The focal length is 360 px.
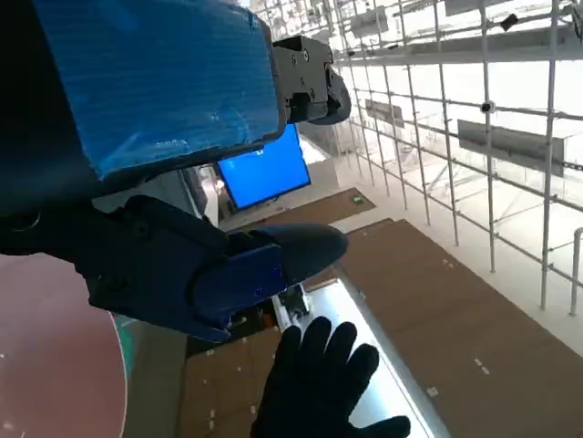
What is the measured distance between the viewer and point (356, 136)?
5.386 meters

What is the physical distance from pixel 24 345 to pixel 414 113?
415.9cm

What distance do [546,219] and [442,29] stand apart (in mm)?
1803

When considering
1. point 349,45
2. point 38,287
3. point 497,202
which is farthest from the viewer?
point 349,45

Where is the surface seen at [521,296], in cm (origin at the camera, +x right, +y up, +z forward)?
(180.3, -58.3, 275.8)

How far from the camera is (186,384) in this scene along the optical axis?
2730 mm

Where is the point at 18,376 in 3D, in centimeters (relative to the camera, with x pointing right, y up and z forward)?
(-25.7, -14.7, 33.5)

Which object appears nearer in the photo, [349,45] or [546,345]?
[546,345]

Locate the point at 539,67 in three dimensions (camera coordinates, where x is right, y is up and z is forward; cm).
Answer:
(172.5, 106.4, 244.4)

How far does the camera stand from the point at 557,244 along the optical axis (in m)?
2.727

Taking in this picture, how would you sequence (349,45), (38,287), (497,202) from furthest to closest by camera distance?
(349,45) → (497,202) → (38,287)

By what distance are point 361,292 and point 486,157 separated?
1.689 m

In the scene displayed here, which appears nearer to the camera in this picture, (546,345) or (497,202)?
(546,345)

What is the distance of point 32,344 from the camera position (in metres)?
0.343

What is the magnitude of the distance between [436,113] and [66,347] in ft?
13.151

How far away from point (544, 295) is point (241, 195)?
2.546 metres

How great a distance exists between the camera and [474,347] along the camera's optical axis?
235.4 cm

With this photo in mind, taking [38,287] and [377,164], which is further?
[377,164]

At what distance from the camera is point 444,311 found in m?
2.674

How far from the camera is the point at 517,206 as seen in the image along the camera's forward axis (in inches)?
120.73

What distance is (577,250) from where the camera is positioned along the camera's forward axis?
251.5cm

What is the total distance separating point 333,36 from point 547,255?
367.5cm

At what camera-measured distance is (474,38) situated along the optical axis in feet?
8.963
